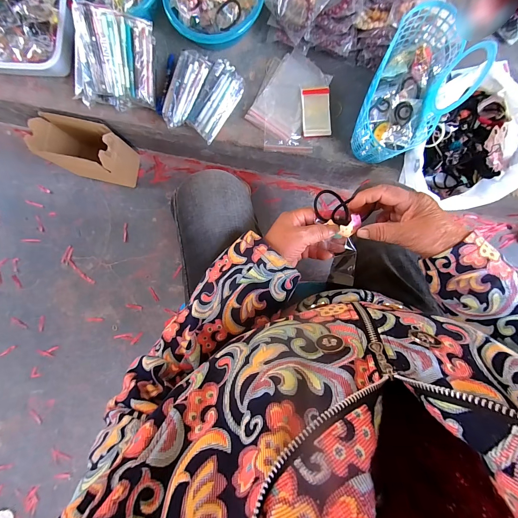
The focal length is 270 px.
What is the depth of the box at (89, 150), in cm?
77.9
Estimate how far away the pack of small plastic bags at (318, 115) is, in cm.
65.6
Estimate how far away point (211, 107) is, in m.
0.613
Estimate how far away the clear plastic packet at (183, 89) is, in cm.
63.9
